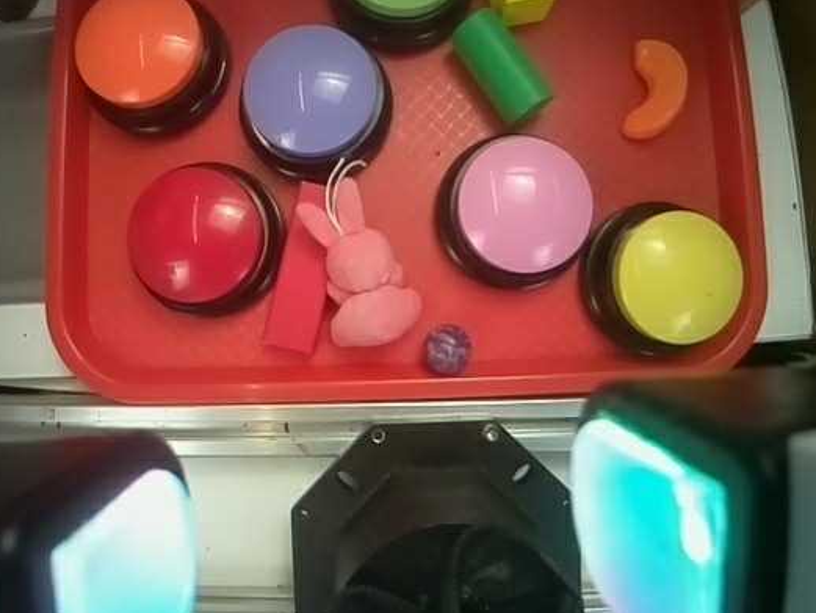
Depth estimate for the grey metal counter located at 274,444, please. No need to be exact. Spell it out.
twenty-nine centimetres
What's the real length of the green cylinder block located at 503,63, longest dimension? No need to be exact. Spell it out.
six centimetres
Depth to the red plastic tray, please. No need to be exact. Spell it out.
twenty-nine centimetres
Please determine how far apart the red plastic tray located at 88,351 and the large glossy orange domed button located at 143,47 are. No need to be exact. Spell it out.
seventeen centimetres
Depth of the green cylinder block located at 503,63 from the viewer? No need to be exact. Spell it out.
twenty-eight centimetres
